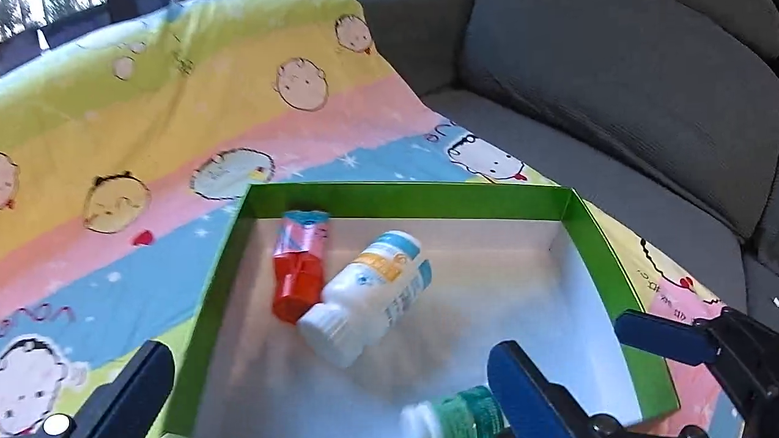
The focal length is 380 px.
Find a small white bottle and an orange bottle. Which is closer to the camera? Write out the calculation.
Small white bottle: at (362, 302), depth ≈ 23.0 cm
Orange bottle: at (298, 255), depth ≈ 25.9 cm
Compare the depths: 23.0 < 25.9
Closer: small white bottle
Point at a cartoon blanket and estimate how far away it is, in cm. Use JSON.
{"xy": [50, 227], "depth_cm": 37.4}
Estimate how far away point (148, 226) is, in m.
0.376
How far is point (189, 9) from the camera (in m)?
0.468
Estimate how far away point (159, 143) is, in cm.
44.7
